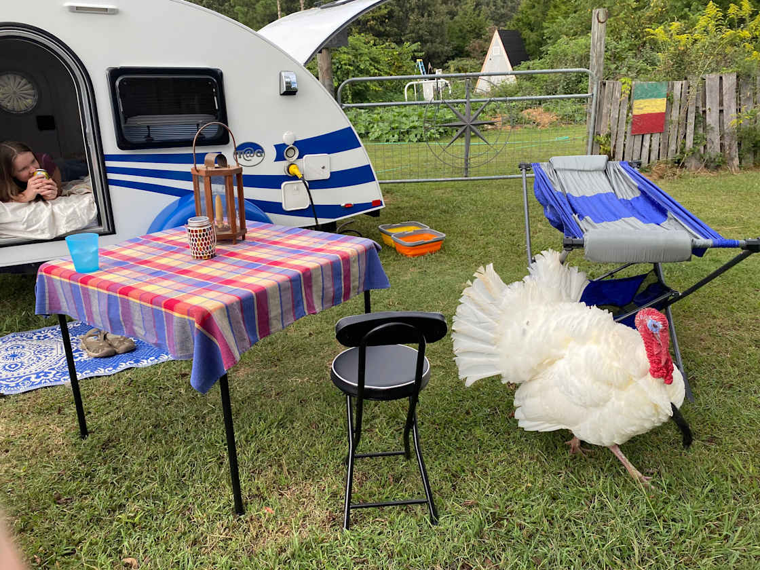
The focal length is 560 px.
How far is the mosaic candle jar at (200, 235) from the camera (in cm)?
249.0
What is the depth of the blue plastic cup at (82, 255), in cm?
234.8
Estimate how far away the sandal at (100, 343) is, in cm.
375.8
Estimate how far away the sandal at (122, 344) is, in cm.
381.6
